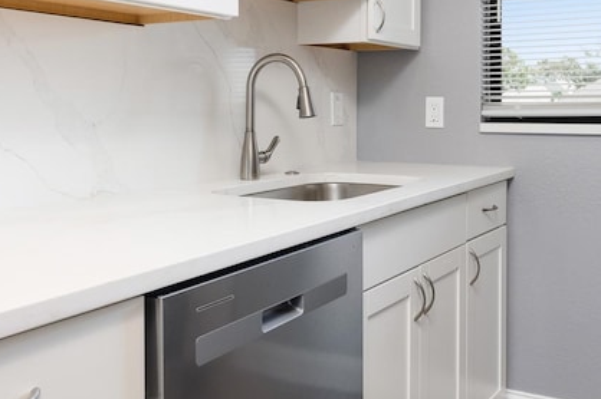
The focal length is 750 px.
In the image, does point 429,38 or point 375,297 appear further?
point 429,38

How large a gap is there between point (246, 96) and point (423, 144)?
32.5 inches

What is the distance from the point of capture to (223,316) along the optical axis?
1.15 m

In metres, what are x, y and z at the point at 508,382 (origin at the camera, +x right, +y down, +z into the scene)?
(0.73, 0.65, 2.65)

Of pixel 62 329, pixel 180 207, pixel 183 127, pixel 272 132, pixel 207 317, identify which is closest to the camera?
pixel 62 329

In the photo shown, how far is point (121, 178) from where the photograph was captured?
1828 millimetres

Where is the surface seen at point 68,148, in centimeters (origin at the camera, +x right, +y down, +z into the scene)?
(-51, -11, 169)

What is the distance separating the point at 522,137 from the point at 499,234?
347 mm

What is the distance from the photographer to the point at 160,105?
1.93m

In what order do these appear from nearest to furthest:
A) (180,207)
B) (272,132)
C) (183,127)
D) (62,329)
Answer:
1. (62,329)
2. (180,207)
3. (183,127)
4. (272,132)

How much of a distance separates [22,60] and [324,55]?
124 centimetres

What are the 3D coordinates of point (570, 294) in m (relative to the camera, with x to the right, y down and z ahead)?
(0.90, 0.32, 2.50)

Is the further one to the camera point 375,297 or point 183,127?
point 183,127

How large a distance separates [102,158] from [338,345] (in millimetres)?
712

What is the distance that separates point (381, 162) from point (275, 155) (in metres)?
0.53

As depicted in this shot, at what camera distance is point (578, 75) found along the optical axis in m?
2.43

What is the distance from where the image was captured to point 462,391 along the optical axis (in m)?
2.19

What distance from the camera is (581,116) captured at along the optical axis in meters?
2.44

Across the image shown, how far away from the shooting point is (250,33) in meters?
2.22

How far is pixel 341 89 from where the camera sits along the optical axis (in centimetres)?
273

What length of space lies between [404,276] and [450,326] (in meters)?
0.38

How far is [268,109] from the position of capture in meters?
2.34
